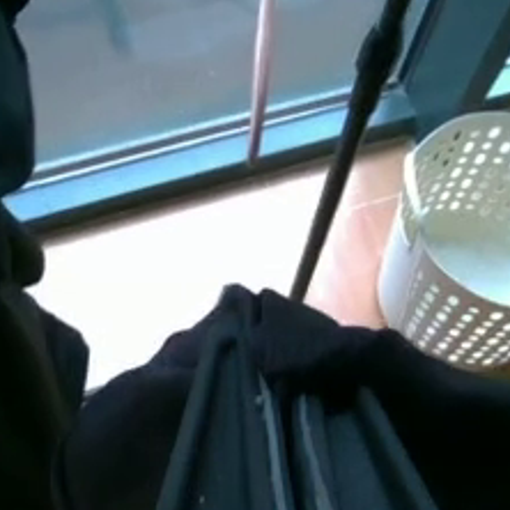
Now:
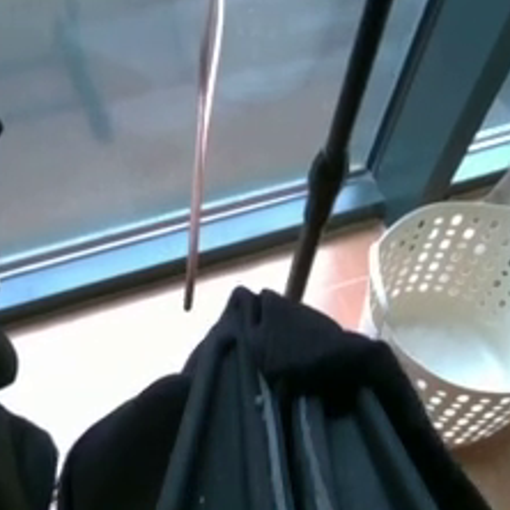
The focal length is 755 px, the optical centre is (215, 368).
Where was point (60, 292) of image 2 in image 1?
[84, 205]
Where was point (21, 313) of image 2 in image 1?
[44, 226]
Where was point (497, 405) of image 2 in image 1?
out of view
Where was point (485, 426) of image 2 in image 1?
out of view
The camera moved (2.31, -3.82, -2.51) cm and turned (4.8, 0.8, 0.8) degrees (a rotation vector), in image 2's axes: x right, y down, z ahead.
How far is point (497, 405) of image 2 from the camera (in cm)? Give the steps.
Same point in image 1: out of view, so can't triangulate
Estimated depth ≈ 126.7 cm
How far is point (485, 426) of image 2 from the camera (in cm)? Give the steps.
Same point in image 1: out of view, so can't triangulate
Estimated depth ≈ 136.8 cm
